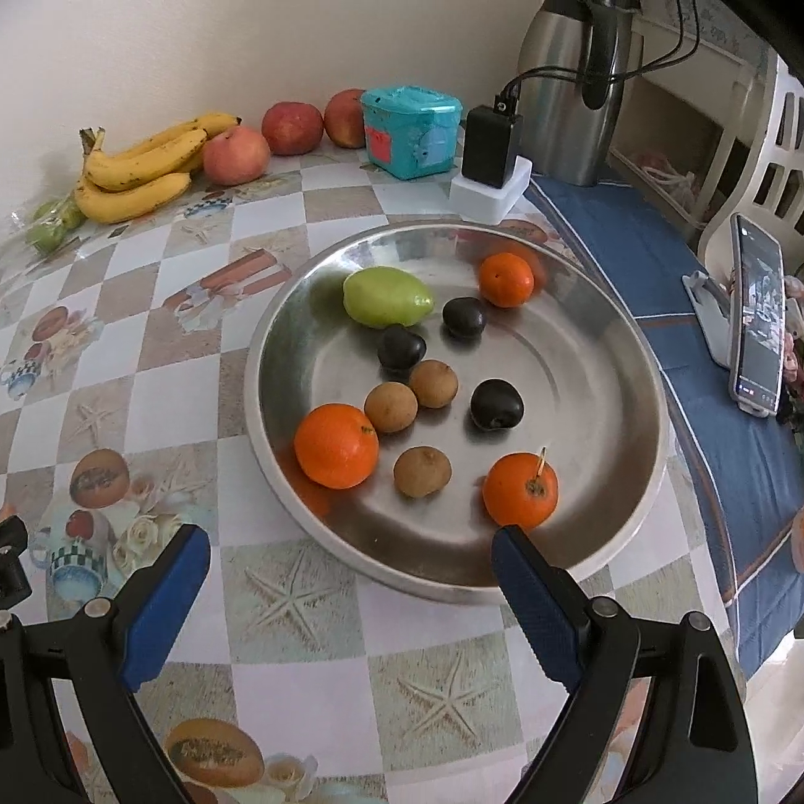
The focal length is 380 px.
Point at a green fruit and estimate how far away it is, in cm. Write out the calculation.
Pixel: (381, 297)
Edge pixels: (343, 299), (431, 293)
Size in pixels = sqrt((431 - 343)^2 + (299 - 293)^2) = 88 px
Physical size ≈ 5.1 cm
Depth = focal length * physical size / size in pixels = 380 * 5.1 / 88 = 22.0 cm
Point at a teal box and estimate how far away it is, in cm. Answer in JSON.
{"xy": [412, 124], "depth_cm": 25.5}
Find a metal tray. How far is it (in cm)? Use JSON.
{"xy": [577, 359], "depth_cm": 20.9}
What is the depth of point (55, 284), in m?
0.30
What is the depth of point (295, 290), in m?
0.21
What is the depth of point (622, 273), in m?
0.25
